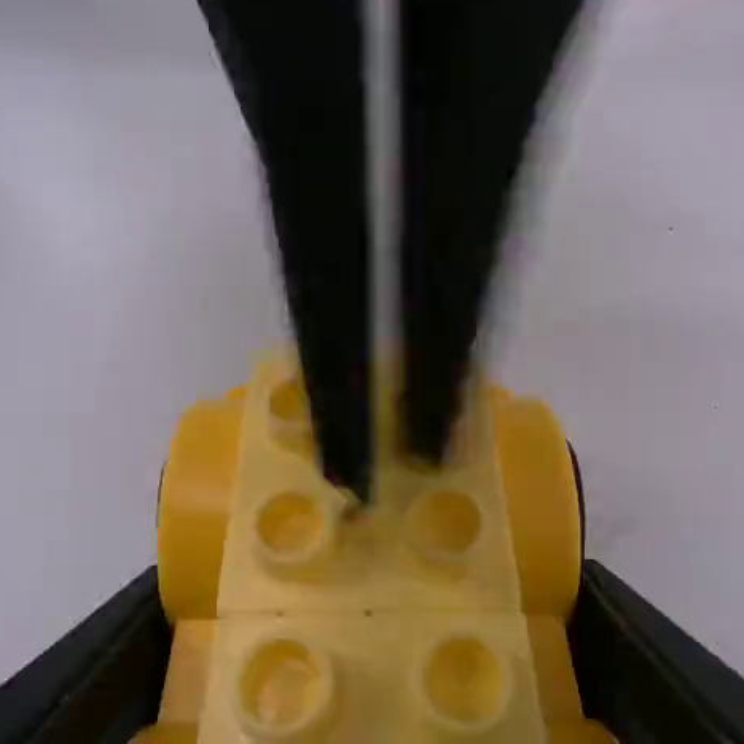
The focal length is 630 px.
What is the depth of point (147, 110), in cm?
21.6
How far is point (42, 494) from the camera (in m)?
0.12
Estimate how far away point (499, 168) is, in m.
0.05
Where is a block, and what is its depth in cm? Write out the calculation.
Pixel: (359, 679)
Endpoints: (209, 677), (532, 677)
Span in the image = 532 - 209 = 323 px
Actual span ≈ 3.2 cm
Depth = focal length · actual span / span in the image = 630 · 3.2 / 323 = 6.2 cm
